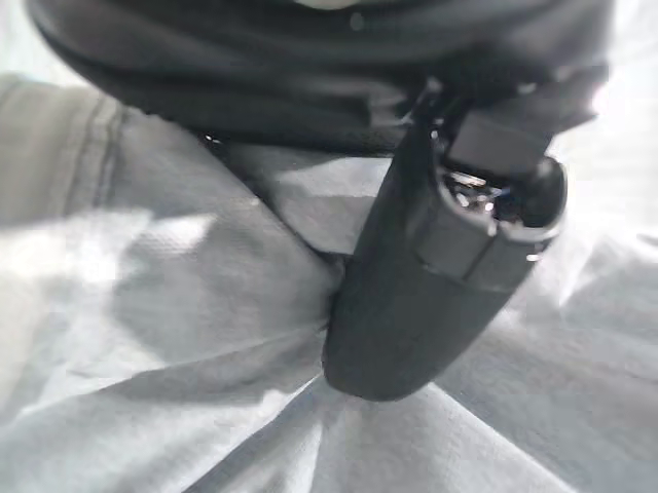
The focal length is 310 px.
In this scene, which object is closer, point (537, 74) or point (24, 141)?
point (537, 74)

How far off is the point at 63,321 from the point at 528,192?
109 millimetres

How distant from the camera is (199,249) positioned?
78 mm

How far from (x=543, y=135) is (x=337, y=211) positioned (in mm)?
46

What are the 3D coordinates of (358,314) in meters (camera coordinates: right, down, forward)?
(0.004, 0.015, 0.080)

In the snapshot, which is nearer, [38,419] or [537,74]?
[537,74]

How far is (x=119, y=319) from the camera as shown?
0.255ft

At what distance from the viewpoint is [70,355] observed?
0.076 metres

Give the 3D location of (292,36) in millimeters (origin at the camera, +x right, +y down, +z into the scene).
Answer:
(-8, -33, 46)

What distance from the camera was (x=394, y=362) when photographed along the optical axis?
84mm

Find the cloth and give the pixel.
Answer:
(153, 339)

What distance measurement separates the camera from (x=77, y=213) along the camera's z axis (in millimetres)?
79

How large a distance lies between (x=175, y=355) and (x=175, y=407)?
16 millimetres

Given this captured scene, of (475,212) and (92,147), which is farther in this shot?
(92,147)

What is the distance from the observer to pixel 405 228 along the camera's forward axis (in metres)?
0.063

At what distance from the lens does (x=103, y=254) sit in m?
0.078

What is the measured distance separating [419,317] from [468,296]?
12 mm

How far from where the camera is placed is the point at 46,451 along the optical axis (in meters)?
0.073
